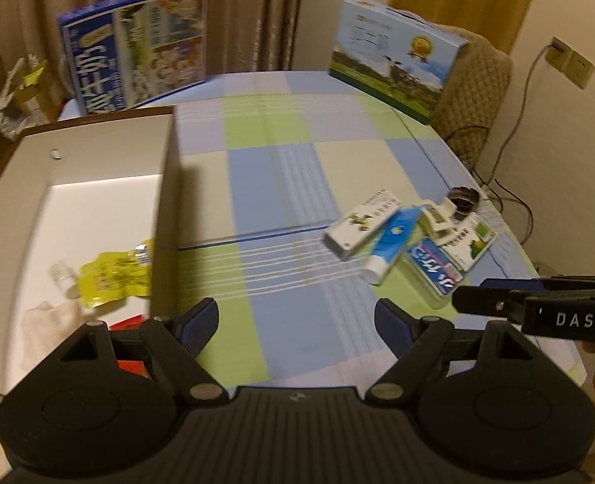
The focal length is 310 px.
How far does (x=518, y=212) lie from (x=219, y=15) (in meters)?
1.504

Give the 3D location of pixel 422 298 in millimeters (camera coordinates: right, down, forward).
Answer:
(153, 71, 355)

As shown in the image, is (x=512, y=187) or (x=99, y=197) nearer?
(x=99, y=197)

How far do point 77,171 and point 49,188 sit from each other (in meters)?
0.065

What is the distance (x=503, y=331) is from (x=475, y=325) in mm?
315

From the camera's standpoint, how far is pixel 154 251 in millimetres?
219

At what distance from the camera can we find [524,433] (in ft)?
0.131

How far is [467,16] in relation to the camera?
1.917ft

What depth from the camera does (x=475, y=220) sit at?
0.408 m

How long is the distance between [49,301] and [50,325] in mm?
86

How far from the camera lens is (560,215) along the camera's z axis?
67.2 cm

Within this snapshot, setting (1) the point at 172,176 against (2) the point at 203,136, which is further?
(2) the point at 203,136

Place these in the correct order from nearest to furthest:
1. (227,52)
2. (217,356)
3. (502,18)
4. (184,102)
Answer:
(217,356)
(184,102)
(502,18)
(227,52)

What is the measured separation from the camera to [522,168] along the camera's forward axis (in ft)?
2.557

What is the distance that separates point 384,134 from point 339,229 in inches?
11.02

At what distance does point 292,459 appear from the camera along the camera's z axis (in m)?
0.044

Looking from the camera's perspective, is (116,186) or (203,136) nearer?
(116,186)

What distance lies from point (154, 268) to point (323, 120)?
0.438 meters

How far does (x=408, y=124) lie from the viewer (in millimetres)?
583

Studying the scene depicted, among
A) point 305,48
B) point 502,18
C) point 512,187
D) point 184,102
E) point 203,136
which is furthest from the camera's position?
point 305,48

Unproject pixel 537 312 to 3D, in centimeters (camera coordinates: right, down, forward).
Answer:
(14.2, 4.4, 13.9)

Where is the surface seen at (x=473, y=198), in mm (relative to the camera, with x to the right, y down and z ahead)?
(279, -66, 428)

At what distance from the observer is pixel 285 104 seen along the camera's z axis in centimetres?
55.7
